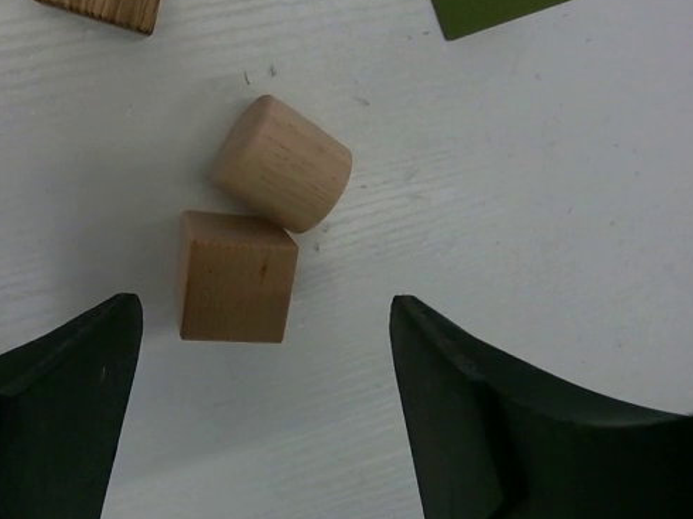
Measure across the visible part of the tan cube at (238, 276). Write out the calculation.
Physical size: about 3.6 cm
Edges: (236, 341), (240, 217)
Size in pixels = sqrt((240 - 236)^2 + (341 - 217)^2) = 124 px
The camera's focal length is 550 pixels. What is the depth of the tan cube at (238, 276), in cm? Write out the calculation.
Depth = focal length * physical size / size in pixels = 550 * 3.6 / 124 = 16.0 cm
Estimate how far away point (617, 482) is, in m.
0.052
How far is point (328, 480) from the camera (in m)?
0.212
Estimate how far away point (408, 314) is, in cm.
13.2
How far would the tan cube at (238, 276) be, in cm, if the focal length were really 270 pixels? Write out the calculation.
Depth = focal length * physical size / size in pixels = 270 * 3.6 / 124 = 7.8 cm
